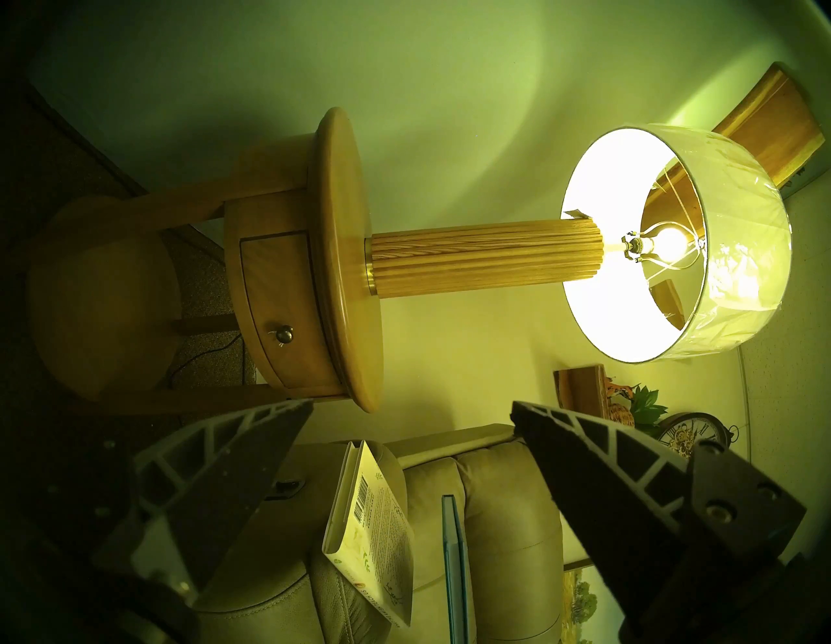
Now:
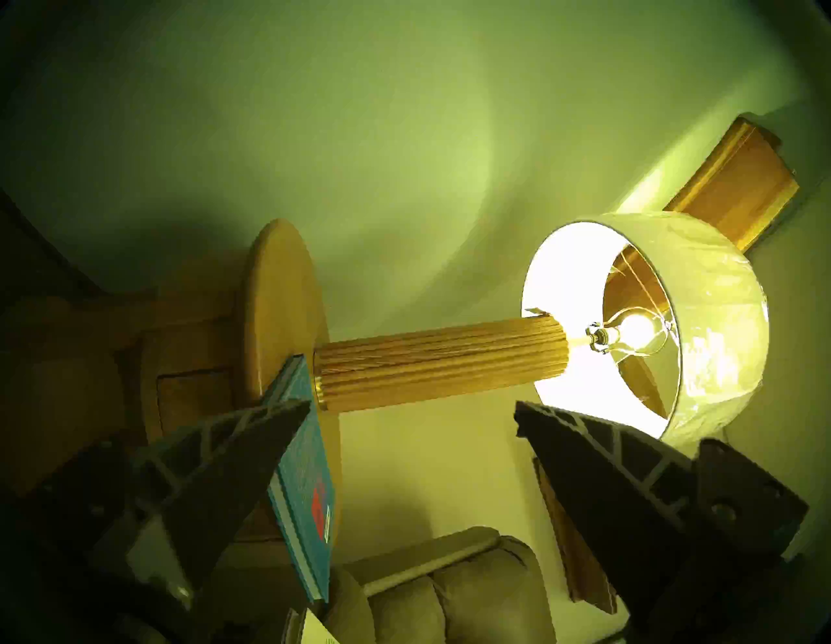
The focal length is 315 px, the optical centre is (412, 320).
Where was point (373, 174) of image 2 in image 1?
[422, 69]
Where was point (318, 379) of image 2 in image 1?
[369, 265]
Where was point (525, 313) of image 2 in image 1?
[564, 216]
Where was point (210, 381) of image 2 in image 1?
[289, 242]
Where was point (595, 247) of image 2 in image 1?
[641, 157]
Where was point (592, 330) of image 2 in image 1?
[628, 239]
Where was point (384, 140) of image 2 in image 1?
[436, 34]
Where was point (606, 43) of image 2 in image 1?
out of view
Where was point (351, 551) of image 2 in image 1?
[381, 440]
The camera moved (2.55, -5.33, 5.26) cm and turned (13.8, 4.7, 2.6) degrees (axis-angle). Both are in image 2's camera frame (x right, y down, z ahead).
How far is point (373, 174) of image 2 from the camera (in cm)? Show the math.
Match in image 1: (422, 69)
Lens distortion: too large to triangulate
Estimated depth ≈ 58.9 cm
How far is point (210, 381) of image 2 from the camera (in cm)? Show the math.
Match in image 1: (289, 242)
Lens distortion: too large to triangulate
Estimated depth ≈ 27.2 cm
